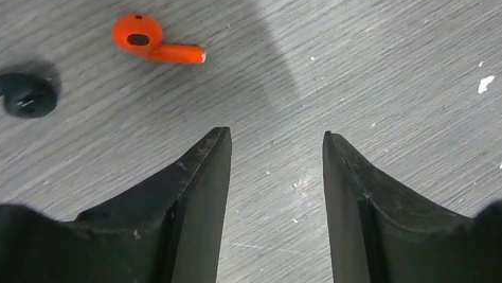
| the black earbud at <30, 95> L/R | Left |
